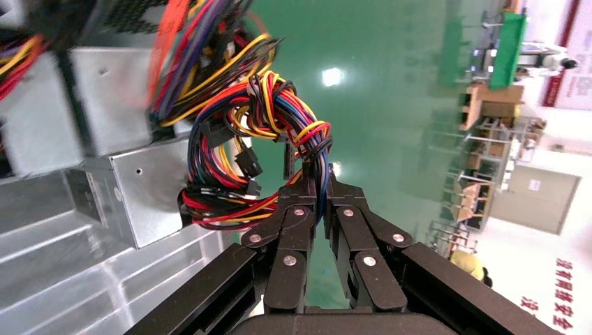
When you look at this picture and think about how far things are from the camera, which would you say is nearer, the power supply seen at <139, 202> or the spot at pixel <308, 319>? Answer: The spot at pixel <308, 319>
Farther one, the spot at pixel <132, 182> or the spot at pixel <437, 276>? Answer: The spot at pixel <132, 182>
Quick sanity check: the spot at pixel <233, 80> more than 0.36 m out from the camera? Answer: No
